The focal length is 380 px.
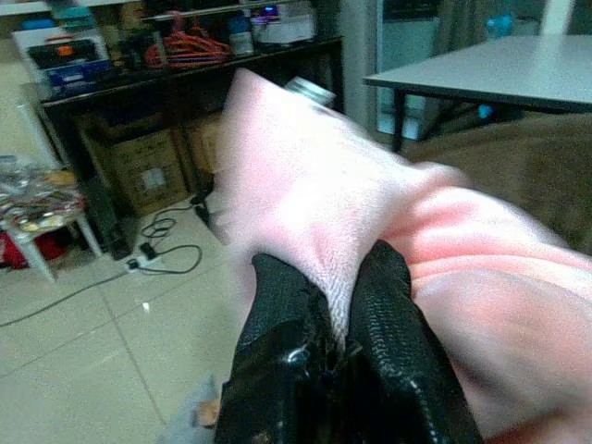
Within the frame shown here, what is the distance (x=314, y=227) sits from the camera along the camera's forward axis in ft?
0.258

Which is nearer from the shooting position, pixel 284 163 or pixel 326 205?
pixel 326 205

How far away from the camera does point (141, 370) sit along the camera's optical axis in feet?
3.625

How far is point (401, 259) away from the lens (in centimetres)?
7.7

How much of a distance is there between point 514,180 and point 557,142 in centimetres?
7.6

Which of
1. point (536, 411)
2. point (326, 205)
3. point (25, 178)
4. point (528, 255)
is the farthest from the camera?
point (25, 178)

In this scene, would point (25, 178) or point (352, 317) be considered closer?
point (352, 317)

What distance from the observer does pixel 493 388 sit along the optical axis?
0.063 meters

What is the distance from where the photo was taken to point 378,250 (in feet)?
0.256

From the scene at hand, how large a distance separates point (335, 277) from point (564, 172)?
0.562m

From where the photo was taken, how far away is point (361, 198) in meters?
0.086

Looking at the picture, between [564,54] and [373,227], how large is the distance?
1.150 meters

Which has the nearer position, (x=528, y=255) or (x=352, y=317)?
(x=352, y=317)

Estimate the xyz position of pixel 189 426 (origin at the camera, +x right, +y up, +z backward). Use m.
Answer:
(-0.168, -0.321, -0.584)

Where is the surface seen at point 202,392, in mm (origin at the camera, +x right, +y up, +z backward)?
(-163, -297, -646)

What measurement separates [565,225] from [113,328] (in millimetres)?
1288

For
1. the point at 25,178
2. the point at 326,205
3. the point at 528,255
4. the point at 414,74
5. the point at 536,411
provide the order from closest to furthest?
the point at 536,411
the point at 326,205
the point at 528,255
the point at 414,74
the point at 25,178

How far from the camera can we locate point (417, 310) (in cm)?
6.4

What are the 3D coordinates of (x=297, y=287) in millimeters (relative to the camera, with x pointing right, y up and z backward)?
(0, -12, -69)

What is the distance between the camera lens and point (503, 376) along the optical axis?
0.061 metres

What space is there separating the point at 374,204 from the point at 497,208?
0.194ft

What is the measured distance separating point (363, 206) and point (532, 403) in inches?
1.82

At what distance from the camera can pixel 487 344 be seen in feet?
0.203
